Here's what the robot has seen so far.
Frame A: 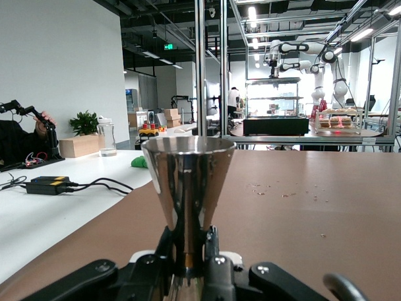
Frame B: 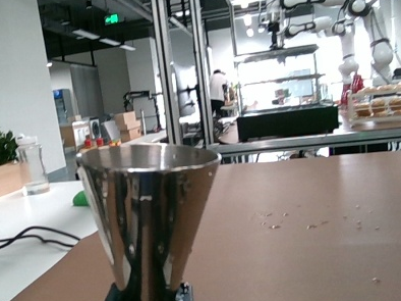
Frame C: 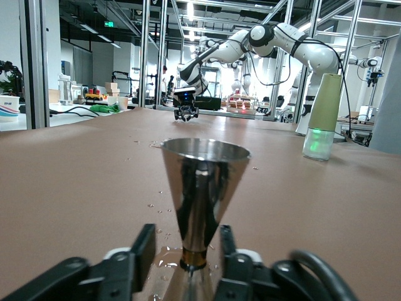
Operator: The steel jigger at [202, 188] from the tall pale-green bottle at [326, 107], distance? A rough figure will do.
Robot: approximately 640 millimeters
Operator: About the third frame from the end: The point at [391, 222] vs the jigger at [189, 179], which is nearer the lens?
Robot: the jigger at [189, 179]
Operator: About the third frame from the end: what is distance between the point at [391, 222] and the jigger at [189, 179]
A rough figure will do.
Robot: approximately 567 millimeters
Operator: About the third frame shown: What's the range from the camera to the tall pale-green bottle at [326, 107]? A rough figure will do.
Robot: approximately 644 millimeters
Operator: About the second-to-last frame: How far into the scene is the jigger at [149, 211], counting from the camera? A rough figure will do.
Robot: approximately 113 millimeters
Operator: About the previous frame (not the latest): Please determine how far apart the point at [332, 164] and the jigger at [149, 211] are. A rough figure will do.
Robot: approximately 1161 millimeters
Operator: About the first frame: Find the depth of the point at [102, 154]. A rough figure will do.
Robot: approximately 1331 millimeters
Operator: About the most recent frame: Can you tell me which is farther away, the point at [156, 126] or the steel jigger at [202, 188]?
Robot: the point at [156, 126]
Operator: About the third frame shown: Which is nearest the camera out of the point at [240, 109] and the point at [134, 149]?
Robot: the point at [134, 149]
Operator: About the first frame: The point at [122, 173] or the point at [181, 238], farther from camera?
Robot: the point at [122, 173]
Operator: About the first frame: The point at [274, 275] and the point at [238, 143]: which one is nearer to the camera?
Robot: the point at [274, 275]
